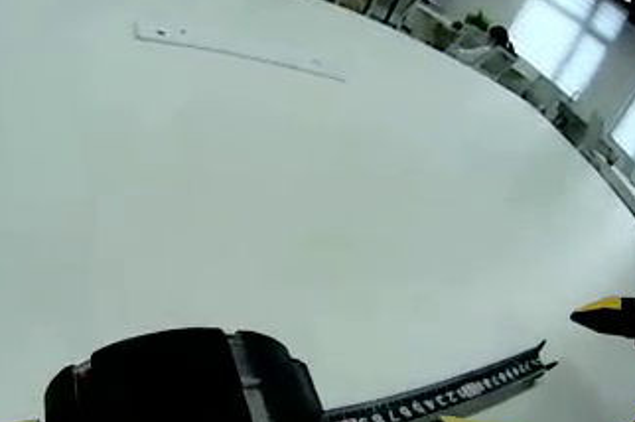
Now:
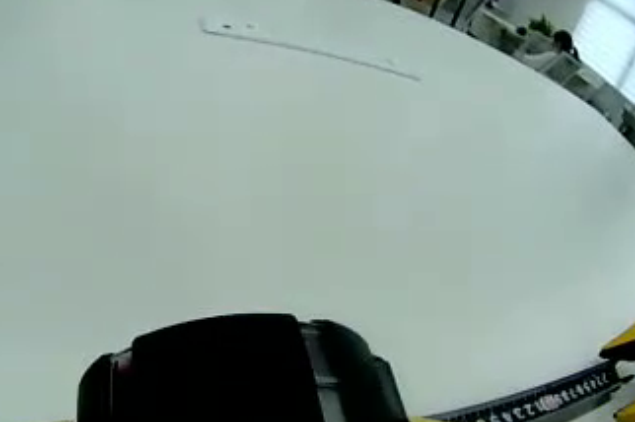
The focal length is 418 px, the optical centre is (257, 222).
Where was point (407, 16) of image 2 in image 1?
[341, 16]
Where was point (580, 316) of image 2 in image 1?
[504, 308]
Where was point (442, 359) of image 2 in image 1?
[367, 353]
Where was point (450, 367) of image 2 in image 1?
[375, 360]
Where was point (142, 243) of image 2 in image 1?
[85, 254]
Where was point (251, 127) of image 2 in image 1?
[183, 135]
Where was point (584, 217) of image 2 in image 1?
[511, 213]
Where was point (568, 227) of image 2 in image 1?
[494, 223]
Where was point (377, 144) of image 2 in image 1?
[305, 149]
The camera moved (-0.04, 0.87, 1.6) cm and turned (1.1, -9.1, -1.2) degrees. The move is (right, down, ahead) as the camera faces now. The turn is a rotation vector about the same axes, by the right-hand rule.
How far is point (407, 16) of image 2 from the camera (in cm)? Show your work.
Same point in image 1: (341, 16)
Lens distortion: too large to triangulate
Depth by eye ≈ 83.4 cm
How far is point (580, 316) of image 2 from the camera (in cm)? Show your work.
Same point in image 1: (504, 308)
Lens distortion: too large to triangulate
Depth by eye ≈ 24.7 cm
